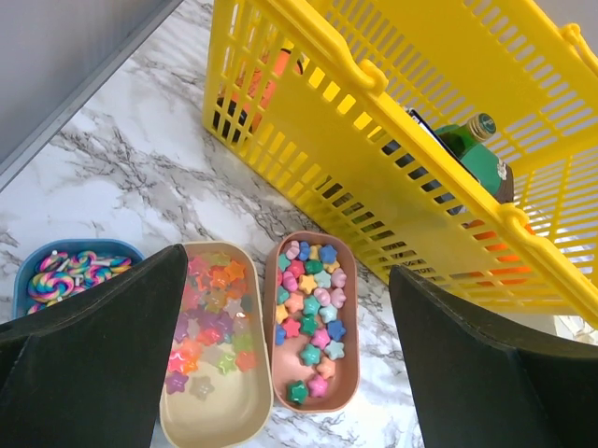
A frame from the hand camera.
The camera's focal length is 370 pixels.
Where along the depth axis is the tiny multicoloured candies at (308, 327), counting from the camera in centimeters? Reply in plain English.
=> In this image, the depth of the tiny multicoloured candies at (308, 327) is roughly 41.1 centimetres.
Depth of the surface at (311, 306) from the viewer in centimeters? Reply in plain English.
=> As far as I can tell, the surface at (311, 306) is 42.3 centimetres from the camera.
what is distance of the surface at (425, 113) to the camera
Give it in centimeters. Reply in plain English.
=> The estimated depth of the surface at (425, 113) from the camera is 56.2 centimetres.
